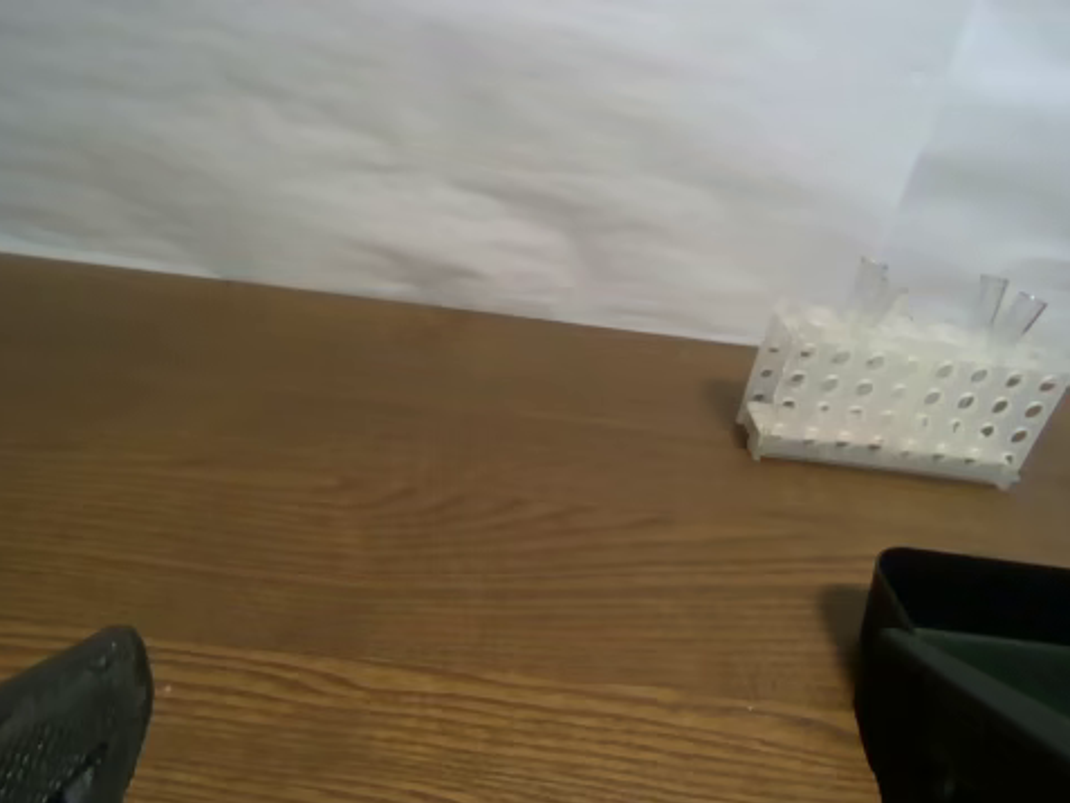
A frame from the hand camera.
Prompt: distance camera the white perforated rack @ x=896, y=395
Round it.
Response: From where the picture was taken, the white perforated rack @ x=896, y=395 is about 46 cm away.

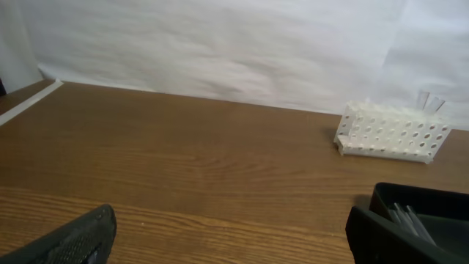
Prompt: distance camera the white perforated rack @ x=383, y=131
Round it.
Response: From where the picture was taken, the white perforated rack @ x=383, y=131 is about 44 cm away.

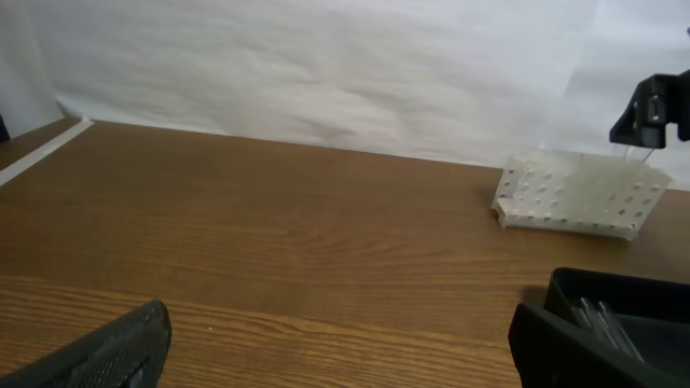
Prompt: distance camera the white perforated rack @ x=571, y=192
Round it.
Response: From where the picture was taken, the white perforated rack @ x=571, y=192 is about 44 cm away.

